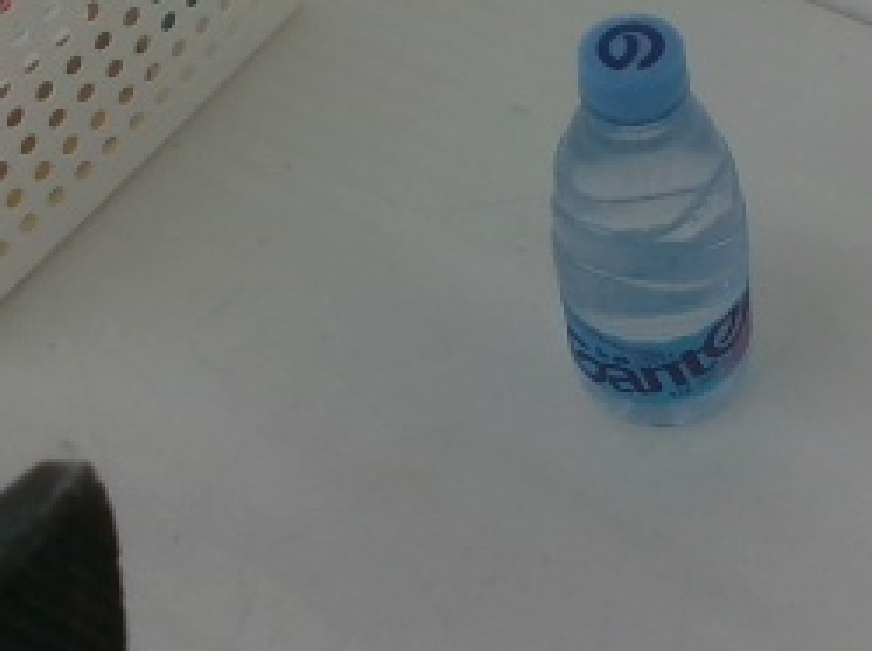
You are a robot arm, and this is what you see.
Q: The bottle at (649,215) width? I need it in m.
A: 0.058 m
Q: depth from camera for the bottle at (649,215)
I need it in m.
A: 0.471 m
